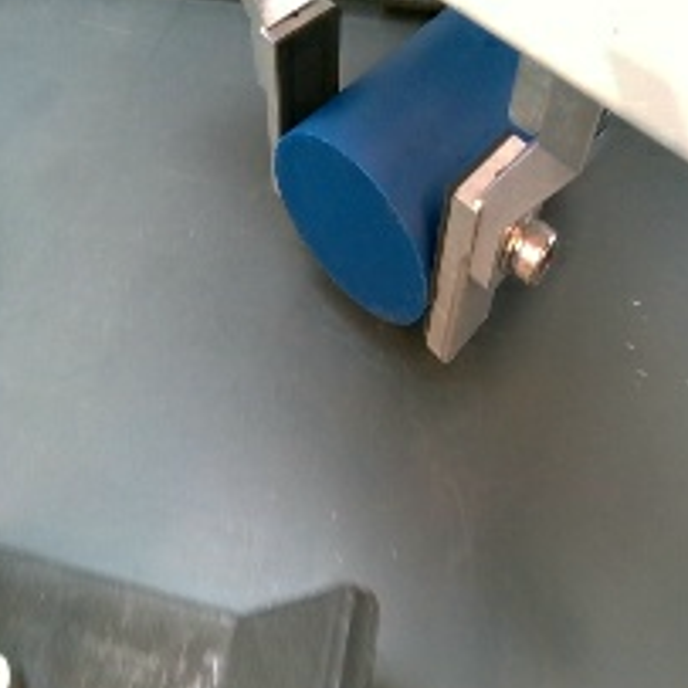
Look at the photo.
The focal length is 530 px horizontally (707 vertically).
Going straight from the surface at column 32, row 672 to the surface at column 130, row 598 covers 2 cm.
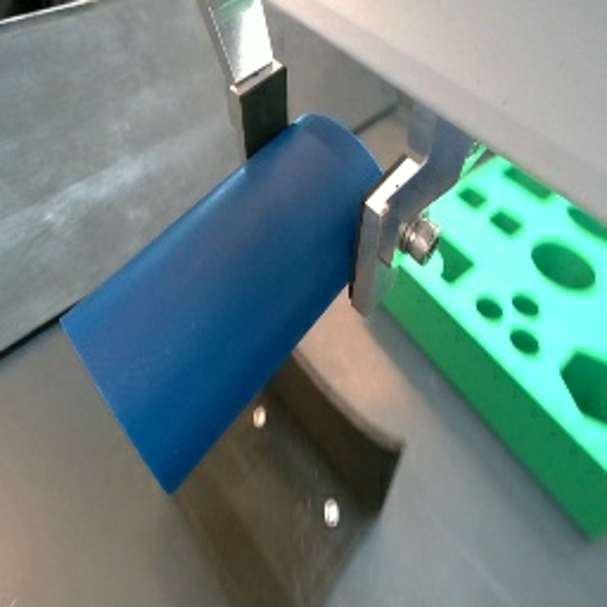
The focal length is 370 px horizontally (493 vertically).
Going straight from the surface at column 560, row 556 to the surface at column 584, row 468 covers 5 cm.
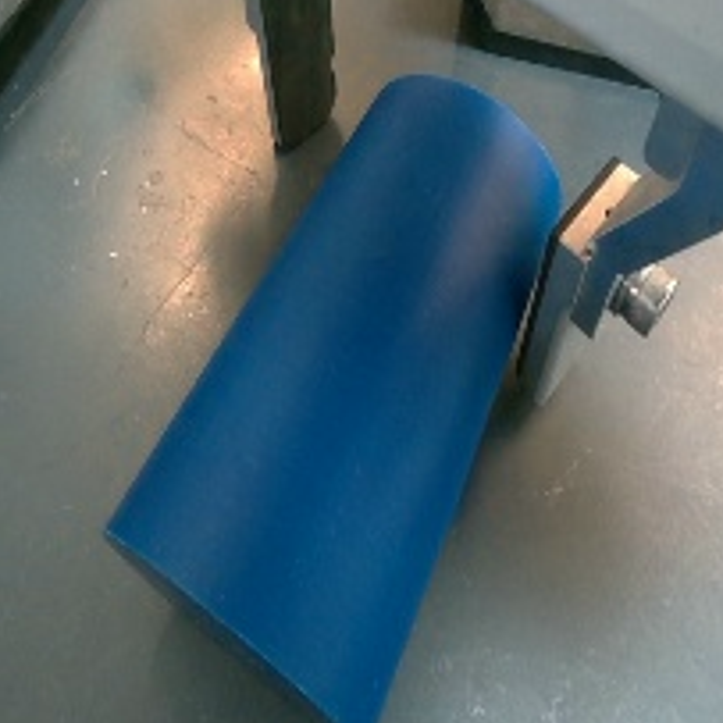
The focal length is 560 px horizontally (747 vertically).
Going straight from the surface at column 286, row 204 to the surface at column 414, row 16 covers 8 cm.
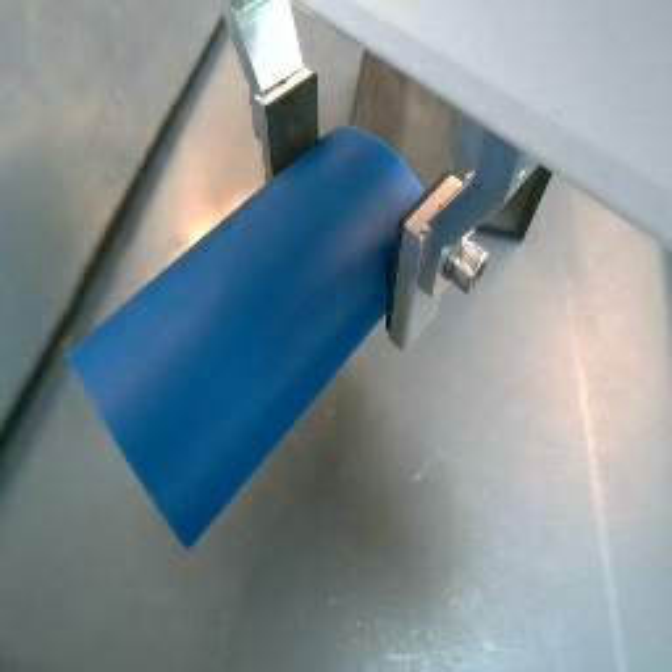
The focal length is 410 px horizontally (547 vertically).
Going straight from the surface at column 321, row 74 to the surface at column 534, row 329 covers 20 cm.
